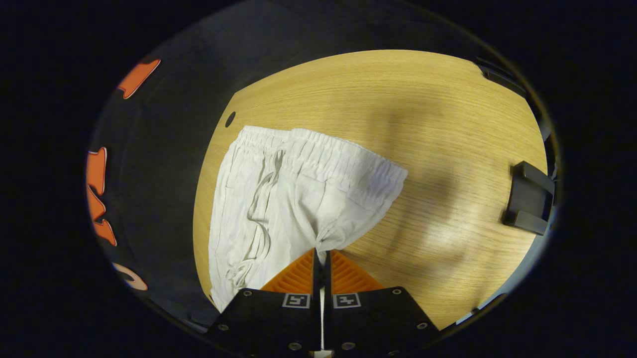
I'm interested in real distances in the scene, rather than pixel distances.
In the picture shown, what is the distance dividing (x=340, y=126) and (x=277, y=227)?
15.1cm

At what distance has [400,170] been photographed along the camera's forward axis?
0.378 feet

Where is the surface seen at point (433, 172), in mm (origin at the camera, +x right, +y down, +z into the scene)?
(92, -10, 106)

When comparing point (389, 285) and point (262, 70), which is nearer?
point (389, 285)

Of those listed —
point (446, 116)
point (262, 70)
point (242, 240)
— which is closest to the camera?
point (446, 116)

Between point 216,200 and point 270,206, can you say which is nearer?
point 270,206

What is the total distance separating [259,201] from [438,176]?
20.6 centimetres

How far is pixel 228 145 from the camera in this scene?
13.93 inches

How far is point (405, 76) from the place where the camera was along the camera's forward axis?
12.8cm

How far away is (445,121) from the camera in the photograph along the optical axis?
101mm

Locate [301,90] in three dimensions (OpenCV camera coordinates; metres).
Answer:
(-0.031, -0.181, 0.232)

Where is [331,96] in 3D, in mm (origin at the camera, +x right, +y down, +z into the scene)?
(17, -134, 188)

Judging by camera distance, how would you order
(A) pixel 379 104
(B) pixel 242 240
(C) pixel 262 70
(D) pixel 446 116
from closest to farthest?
1. (D) pixel 446 116
2. (A) pixel 379 104
3. (B) pixel 242 240
4. (C) pixel 262 70

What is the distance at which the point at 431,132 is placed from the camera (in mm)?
110

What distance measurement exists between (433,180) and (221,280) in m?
0.448

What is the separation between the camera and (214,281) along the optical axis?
0.298 m

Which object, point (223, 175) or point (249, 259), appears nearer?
point (249, 259)

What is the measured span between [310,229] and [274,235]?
0.205 ft

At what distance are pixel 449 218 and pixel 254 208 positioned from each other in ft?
0.731

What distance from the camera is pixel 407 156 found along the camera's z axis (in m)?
0.122

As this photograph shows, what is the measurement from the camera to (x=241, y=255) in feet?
0.680

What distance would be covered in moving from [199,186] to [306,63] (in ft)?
1.784

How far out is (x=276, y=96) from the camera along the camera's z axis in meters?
0.277
